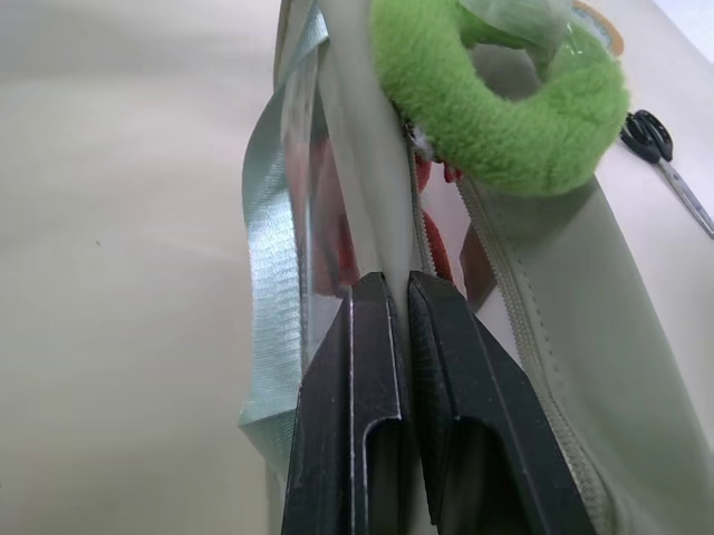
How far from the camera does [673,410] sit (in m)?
0.090

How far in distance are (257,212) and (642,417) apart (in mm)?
152

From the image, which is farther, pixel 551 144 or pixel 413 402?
pixel 551 144

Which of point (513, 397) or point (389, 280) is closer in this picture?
point (513, 397)

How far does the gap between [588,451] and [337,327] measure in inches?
2.23

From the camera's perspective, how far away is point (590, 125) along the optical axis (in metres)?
0.098

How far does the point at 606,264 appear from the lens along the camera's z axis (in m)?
0.101

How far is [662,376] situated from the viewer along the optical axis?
9.3 centimetres

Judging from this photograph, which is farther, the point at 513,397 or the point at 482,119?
the point at 482,119

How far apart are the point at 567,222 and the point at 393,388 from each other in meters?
0.066

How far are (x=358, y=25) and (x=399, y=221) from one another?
5.3 centimetres

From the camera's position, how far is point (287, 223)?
0.180m

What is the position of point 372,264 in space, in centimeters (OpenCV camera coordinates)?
(0.4, -0.1, 9.6)

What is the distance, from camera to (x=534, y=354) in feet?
0.319

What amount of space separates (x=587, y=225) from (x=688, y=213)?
386 mm

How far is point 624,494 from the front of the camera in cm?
8.2

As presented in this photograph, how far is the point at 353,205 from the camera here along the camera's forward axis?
0.105 metres

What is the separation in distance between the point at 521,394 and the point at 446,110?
5.9 centimetres

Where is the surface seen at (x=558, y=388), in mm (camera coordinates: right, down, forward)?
(44, 26, 94)

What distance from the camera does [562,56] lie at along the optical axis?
9.7 cm

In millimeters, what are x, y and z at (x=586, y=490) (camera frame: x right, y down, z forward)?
(42, 40, 78)
